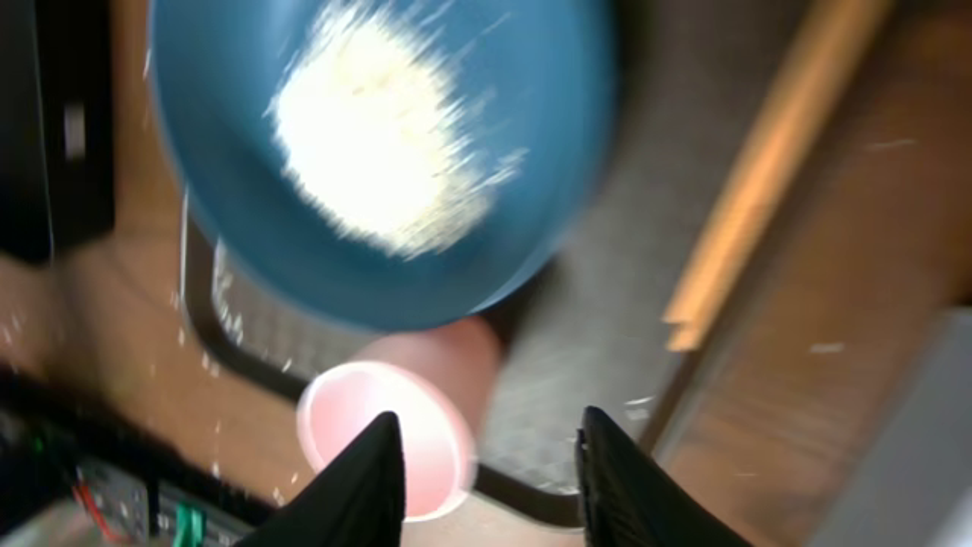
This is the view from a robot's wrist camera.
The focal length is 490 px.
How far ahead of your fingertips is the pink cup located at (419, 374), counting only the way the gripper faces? 3.7 in.
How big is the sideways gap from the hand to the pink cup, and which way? 1.0 in left, roughly.
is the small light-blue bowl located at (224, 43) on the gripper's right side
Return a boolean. false
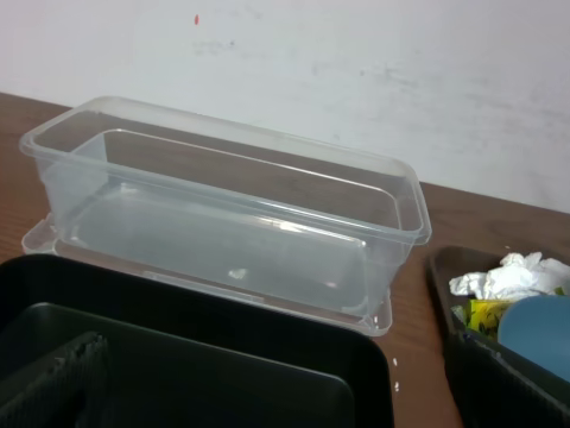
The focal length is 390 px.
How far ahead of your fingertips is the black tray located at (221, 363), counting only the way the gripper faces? 5.1 in.
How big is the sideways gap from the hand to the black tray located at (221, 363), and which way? 1.5 in left, roughly.
